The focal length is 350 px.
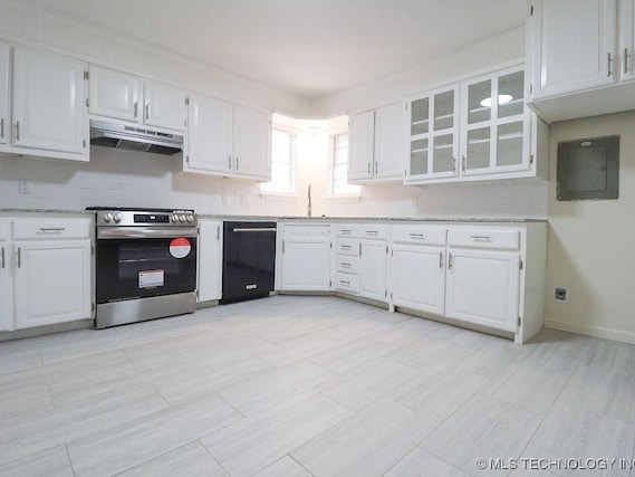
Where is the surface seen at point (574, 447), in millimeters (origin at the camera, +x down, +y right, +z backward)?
(801, 986, -1314)

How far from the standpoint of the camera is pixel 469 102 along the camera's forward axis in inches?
118

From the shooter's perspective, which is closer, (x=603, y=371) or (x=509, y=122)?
(x=603, y=371)

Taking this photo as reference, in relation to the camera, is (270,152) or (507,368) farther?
(270,152)

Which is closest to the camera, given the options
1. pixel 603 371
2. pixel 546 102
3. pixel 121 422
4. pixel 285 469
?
pixel 285 469

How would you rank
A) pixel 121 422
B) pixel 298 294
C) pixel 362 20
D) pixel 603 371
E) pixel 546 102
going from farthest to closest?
1. pixel 298 294
2. pixel 362 20
3. pixel 546 102
4. pixel 603 371
5. pixel 121 422

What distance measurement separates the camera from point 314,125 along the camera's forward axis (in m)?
4.79

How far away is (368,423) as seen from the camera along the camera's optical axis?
1453 mm

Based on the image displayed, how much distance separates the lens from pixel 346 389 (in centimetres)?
176

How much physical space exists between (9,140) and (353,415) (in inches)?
119

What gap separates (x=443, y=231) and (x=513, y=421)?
1.61m

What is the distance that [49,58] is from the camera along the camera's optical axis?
8.80 ft

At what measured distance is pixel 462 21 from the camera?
2.84m

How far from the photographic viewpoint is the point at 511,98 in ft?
9.06

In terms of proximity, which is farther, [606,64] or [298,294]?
[298,294]

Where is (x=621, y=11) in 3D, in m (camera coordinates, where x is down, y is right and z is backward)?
(-1.36, 1.82, -2.05)

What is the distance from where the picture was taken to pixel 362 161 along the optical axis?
3.96 metres

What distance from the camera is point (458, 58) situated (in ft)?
10.9

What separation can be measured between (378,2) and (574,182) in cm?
208

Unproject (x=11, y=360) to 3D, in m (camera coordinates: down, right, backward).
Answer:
(0.73, -1.83, -2.09)

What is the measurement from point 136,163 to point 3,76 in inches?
43.2

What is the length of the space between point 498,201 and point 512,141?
591 millimetres

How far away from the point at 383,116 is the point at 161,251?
266 cm
